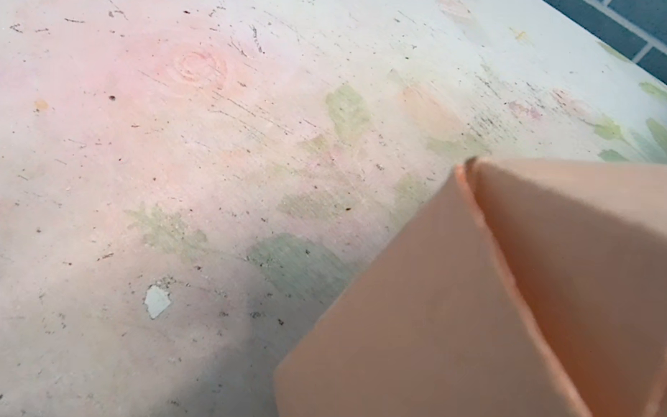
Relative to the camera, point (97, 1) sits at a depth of 26.7 cm.
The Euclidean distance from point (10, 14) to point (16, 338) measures 17.5 cm.
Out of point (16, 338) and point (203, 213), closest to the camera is point (16, 338).
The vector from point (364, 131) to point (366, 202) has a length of 5.3 cm.
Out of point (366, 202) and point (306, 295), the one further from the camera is point (366, 202).
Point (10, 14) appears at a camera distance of 23.2 cm.
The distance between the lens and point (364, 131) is 29.2 cm.
